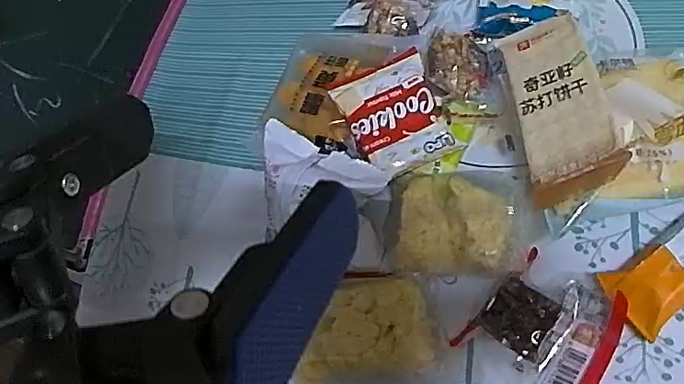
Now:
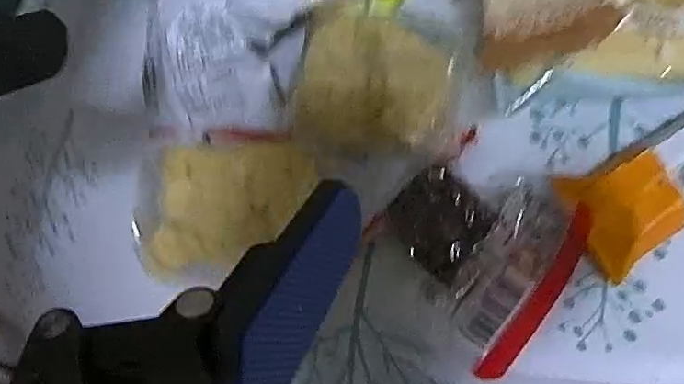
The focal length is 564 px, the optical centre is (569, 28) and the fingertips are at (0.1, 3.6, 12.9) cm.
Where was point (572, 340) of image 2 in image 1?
out of view
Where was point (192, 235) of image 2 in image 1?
[332, 355]
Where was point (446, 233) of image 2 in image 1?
[526, 325]
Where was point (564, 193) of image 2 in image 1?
[606, 285]
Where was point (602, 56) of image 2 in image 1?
[619, 185]
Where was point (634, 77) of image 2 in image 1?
[644, 197]
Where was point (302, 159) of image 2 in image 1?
[410, 287]
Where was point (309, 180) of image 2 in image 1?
[418, 302]
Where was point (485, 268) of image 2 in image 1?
[557, 345]
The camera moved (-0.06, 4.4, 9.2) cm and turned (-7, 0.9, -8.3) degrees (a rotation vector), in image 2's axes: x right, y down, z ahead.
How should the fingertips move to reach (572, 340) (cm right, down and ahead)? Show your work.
Match in image 1: out of view, so can't triangulate
Estimated depth ≈ 20.6 cm
Right of the camera ≈ 0.1 cm
Down from the camera ≈ 12.8 cm
Offset = (right, down, depth) - fingertips = (0.1, 12.8, 20.6) - (0.1, 3.6, 12.9) = (0.0, 9.2, 7.7) cm
If I closed now, would that point be between the fingertips? no
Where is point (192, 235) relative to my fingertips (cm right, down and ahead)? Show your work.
Match in image 1: (332, 355)
Lens distortion: too large to triangulate
Estimated depth ≈ 19.3 cm
Right of the camera ≈ -16.4 cm
Down from the camera ≈ 9.0 cm
Offset = (right, down, depth) - fingertips = (-16.4, 9.0, 19.3) - (0.1, 3.6, 12.9) = (-16.5, 5.4, 6.4) cm
If I closed now, would that point be between the fingertips? no
